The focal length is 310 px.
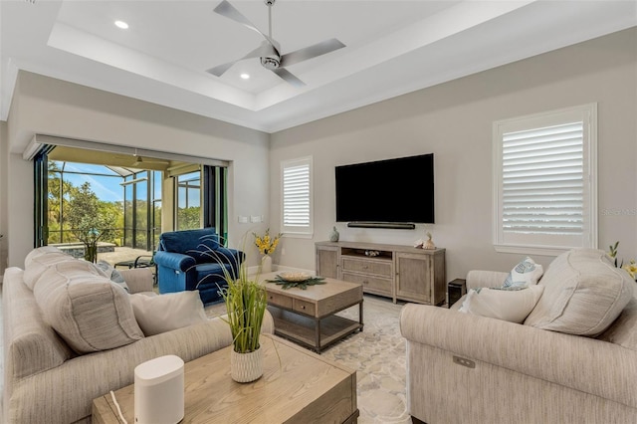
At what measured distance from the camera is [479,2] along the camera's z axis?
2.90 m

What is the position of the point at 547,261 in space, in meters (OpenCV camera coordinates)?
(2.48, 0.53, 3.31)

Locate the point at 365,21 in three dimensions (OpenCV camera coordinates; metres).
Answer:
(0.52, -2.09, 3.35)

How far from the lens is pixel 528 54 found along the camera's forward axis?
337 cm

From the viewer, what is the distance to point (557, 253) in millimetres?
3225

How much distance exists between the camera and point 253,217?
19.8 ft

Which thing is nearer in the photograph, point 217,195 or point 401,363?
point 401,363

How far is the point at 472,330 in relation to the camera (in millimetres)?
1453

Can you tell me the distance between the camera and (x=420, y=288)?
3.80 m

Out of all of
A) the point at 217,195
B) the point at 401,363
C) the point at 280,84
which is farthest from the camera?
the point at 217,195

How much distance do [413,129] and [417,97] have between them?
0.45 metres

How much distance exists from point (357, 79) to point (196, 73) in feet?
7.69

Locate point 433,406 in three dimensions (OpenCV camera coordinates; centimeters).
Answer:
(60, 101, 160)

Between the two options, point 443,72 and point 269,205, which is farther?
point 269,205

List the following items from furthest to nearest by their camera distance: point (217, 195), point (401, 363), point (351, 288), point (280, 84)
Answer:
1. point (217, 195)
2. point (280, 84)
3. point (351, 288)
4. point (401, 363)

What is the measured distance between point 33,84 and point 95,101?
60 centimetres

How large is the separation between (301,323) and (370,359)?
2.70 feet

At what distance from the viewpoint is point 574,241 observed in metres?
3.14

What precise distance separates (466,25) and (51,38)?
425 cm

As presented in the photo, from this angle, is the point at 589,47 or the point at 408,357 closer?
the point at 408,357

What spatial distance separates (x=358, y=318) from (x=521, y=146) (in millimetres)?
2659

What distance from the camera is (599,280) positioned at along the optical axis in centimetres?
126

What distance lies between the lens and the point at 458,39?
316 centimetres
